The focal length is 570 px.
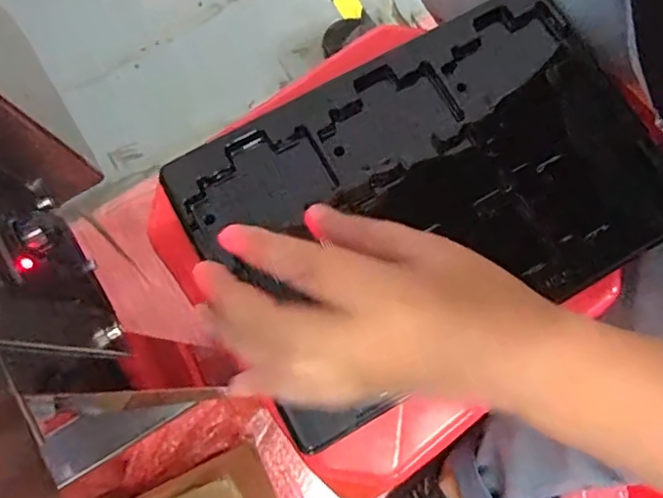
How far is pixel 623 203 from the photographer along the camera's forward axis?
390mm

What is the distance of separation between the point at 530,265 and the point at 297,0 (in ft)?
2.689

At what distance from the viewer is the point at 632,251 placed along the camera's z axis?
1.261 ft

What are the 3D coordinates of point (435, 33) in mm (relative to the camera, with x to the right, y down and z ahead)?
(82, -169, 433)

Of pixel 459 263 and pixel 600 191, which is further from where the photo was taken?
pixel 600 191

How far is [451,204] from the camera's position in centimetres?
41.6

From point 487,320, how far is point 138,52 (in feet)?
3.114

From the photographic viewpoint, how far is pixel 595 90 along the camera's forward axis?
1.356 feet

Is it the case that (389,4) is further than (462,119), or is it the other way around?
(389,4)

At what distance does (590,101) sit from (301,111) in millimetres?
220

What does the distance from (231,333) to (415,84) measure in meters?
0.281

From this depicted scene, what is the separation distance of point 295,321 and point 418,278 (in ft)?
0.175

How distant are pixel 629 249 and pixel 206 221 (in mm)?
304

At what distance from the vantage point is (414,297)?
229 millimetres

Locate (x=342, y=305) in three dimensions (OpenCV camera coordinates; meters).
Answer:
(0.005, 0.022, 0.228)

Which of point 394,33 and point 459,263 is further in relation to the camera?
point 394,33

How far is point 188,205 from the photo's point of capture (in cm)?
41.6

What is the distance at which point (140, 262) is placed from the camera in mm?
883

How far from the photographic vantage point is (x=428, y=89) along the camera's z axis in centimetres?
43.6

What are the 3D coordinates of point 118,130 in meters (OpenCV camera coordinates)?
(-0.361, -0.205, 1.000)

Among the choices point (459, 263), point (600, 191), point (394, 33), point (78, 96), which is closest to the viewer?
point (459, 263)

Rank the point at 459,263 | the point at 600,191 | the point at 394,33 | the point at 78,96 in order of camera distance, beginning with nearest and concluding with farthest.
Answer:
the point at 459,263 < the point at 600,191 < the point at 394,33 < the point at 78,96

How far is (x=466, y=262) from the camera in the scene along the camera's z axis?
0.245m
